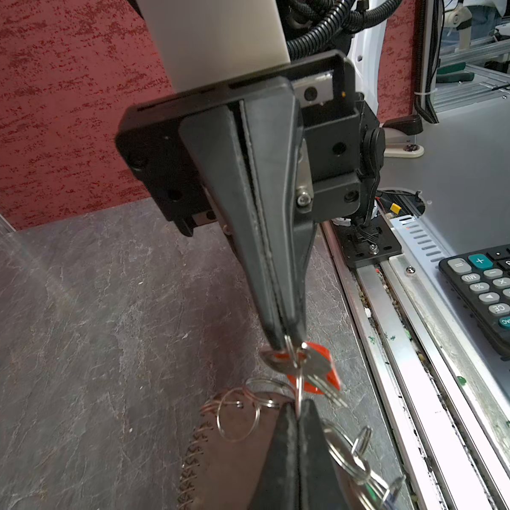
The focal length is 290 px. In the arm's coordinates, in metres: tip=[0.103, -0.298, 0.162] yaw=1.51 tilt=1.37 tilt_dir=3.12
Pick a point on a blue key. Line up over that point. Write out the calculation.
Blue key: pixel (480, 261)
Where the gripper would land: below the image
Offset right in the image ≈ 0.170 m
Offset up in the image ≈ 0.184 m
Image right, in the arm's axes = (cos(yaw), sin(yaw)) = (cos(1.51), sin(1.51)) = (0.061, 0.998)
Image up, in the arm's axes = (-sin(yaw), cos(yaw)) = (-0.998, 0.061)
Move = offset right × image right + offset up × image up = 0.170 × (0.061, 0.998) + 0.184 × (-0.998, 0.061) = (-0.173, 0.181) m
New position = tip + move = (0.103, -0.298) + (-0.173, 0.181) = (-0.070, -0.117) m
Length of the move = √((-0.173)² + 0.181²) = 0.250 m
Already lined up (within 0.02 m)? 0.250 ≥ 0.02, so no
